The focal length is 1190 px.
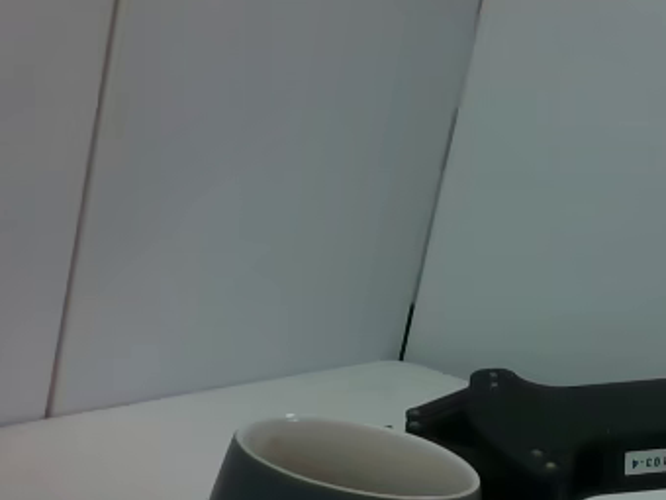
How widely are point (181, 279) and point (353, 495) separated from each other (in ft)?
1.271

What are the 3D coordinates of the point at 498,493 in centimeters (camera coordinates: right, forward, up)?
(6.1, 43.1, -8.9)

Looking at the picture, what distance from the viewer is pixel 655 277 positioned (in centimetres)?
93.6

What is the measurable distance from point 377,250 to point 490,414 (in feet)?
1.506

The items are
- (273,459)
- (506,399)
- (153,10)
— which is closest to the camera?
(273,459)

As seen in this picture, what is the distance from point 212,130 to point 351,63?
14.8cm

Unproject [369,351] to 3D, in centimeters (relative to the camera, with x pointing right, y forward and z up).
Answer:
(2.8, 92.7, -7.9)

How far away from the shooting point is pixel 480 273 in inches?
38.49

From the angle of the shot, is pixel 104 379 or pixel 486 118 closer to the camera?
pixel 104 379

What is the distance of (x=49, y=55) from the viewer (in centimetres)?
58.1

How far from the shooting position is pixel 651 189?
93.5 cm

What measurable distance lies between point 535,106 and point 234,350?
0.347 m

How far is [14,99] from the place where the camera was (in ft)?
1.868

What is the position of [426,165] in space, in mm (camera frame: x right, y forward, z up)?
(72, 930, 66)

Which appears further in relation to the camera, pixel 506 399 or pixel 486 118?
pixel 486 118

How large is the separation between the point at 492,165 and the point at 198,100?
14.08 inches

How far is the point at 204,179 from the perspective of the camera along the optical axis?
0.702 m

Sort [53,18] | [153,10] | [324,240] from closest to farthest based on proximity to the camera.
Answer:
[53,18] → [153,10] → [324,240]

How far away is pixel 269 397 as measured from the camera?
77.2 cm

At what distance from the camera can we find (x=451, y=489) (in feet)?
1.248

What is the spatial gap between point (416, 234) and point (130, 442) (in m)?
0.379

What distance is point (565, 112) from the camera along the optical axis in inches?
37.56

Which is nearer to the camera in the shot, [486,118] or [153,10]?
[153,10]
